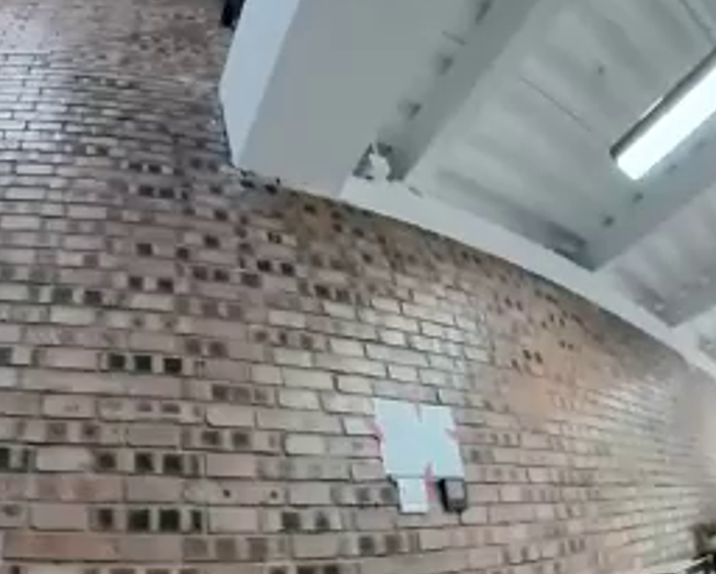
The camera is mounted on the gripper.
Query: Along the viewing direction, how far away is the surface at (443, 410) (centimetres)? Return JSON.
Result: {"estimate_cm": 130}
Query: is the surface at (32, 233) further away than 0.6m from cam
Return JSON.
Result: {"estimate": true}
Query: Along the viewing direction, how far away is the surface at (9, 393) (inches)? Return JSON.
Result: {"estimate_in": 25}
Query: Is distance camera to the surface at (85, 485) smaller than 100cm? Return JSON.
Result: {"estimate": true}
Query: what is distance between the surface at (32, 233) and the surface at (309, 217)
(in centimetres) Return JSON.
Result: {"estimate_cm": 87}
